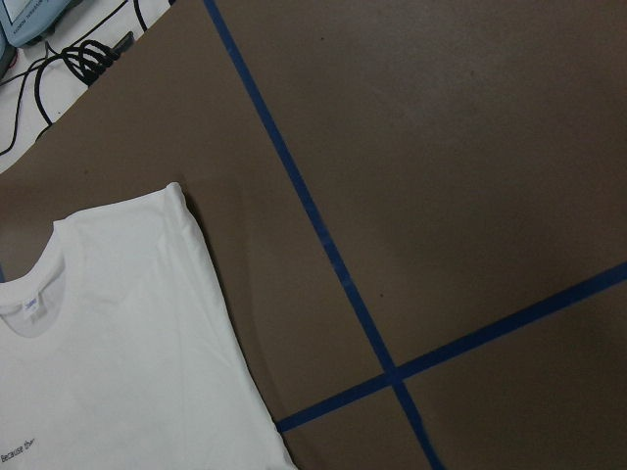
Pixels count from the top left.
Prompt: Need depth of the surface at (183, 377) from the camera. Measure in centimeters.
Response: 41.9

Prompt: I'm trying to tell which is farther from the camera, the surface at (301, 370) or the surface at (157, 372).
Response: surface at (157, 372)

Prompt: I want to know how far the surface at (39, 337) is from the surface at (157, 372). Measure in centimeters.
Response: 18.1

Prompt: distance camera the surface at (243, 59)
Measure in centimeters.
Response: 40.6

